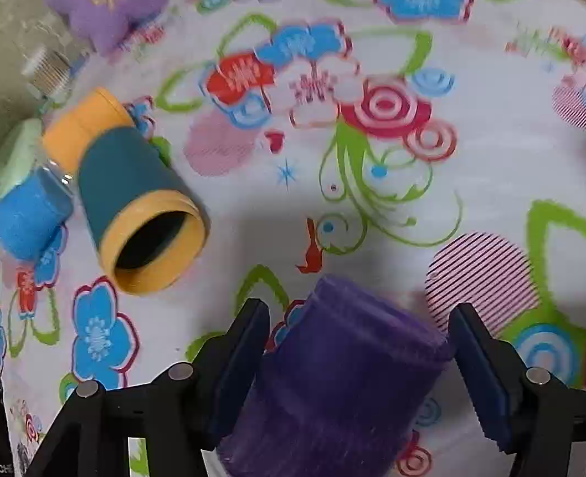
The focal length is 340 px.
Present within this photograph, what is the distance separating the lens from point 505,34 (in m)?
0.182

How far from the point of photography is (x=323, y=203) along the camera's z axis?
7.44 inches

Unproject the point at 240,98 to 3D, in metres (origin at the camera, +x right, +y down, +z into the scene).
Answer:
(-0.042, -0.103, 0.238)

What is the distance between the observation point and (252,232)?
0.199 metres

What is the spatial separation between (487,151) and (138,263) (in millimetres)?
225

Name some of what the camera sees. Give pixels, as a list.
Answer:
- blue jar (29, 213)
- purple ribbed cup (337, 396)

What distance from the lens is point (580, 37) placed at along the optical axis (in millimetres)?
160

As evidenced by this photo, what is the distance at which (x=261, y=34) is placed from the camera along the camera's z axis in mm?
259

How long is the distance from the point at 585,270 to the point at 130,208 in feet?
0.786

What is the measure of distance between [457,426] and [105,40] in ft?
1.708

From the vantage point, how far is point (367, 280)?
6.62 inches

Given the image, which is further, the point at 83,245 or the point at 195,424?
the point at 83,245

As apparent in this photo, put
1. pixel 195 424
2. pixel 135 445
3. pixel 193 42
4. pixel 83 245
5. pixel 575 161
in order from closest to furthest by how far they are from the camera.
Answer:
pixel 195 424 → pixel 575 161 → pixel 135 445 → pixel 83 245 → pixel 193 42

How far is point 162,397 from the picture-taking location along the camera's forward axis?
0.072 metres

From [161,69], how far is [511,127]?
1.029 ft

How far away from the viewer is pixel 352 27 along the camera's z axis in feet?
0.747

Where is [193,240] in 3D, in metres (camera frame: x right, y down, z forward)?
(-0.063, 0.002, 0.206)

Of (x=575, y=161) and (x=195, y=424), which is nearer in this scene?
(x=195, y=424)
